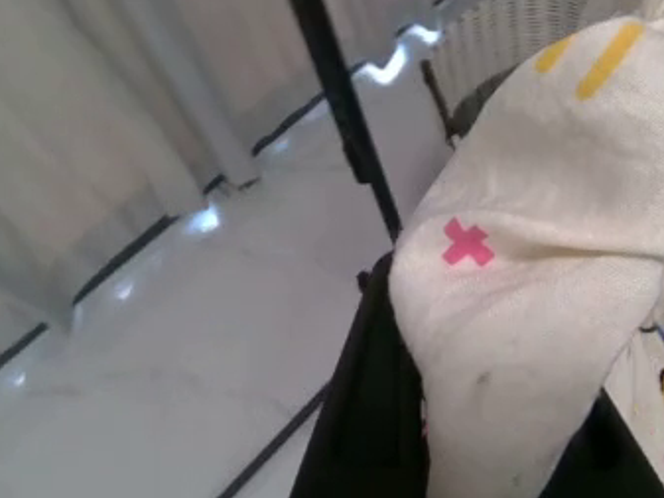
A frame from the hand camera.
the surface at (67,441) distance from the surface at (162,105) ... 0.7 m
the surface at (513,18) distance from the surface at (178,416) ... 1.0 m
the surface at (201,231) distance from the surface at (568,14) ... 0.9 m
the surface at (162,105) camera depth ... 1.4 m
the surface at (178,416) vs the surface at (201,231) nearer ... the surface at (178,416)
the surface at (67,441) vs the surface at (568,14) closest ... the surface at (568,14)
